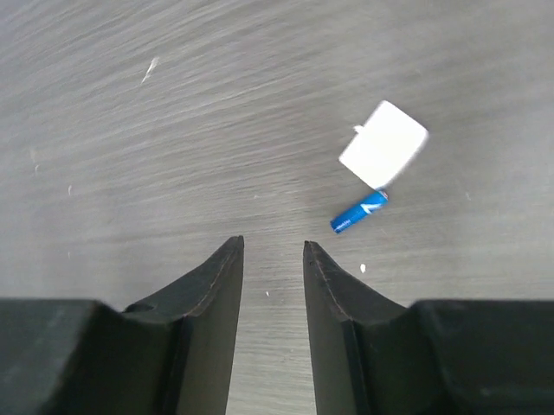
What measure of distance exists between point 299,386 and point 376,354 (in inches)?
10.00

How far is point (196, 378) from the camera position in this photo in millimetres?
64

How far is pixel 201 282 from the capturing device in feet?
0.311

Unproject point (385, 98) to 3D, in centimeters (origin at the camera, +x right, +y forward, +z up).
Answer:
(6.9, 21.8, 7.1)

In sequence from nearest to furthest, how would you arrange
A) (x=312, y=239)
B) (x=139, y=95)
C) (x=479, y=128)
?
(x=479, y=128) < (x=312, y=239) < (x=139, y=95)

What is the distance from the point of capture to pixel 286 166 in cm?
25.1

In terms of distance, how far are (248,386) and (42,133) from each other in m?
0.326

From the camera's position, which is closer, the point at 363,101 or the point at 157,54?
the point at 363,101

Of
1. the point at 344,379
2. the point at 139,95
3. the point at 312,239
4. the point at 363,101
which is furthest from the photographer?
the point at 139,95

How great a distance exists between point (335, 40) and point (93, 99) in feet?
0.760

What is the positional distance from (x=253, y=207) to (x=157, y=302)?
7.43 inches

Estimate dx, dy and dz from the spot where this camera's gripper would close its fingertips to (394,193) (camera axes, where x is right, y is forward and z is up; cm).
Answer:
(7.9, 7.4, 2.7)

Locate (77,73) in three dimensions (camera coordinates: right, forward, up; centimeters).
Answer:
(-19.3, 32.2, 12.9)

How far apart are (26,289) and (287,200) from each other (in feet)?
1.151

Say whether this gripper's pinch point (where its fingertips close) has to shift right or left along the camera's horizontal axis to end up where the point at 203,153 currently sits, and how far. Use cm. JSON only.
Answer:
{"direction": "left", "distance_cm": 5.8}

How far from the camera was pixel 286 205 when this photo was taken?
0.254 metres

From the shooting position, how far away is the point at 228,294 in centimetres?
9.8

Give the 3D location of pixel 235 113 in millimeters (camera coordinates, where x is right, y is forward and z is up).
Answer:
(-34, 262, 72)

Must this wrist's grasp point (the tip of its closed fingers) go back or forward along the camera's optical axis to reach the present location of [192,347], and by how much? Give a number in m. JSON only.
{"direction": "back", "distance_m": 0.090}

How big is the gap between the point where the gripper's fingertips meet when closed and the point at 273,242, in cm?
11.3

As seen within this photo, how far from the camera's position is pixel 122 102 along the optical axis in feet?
0.999

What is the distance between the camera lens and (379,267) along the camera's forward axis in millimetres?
233

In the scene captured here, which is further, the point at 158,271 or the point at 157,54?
the point at 158,271

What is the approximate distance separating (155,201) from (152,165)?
0.032m

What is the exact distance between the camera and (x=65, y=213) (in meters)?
0.352

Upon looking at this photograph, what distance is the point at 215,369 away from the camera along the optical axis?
0.267 feet

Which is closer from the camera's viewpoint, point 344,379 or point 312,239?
point 344,379
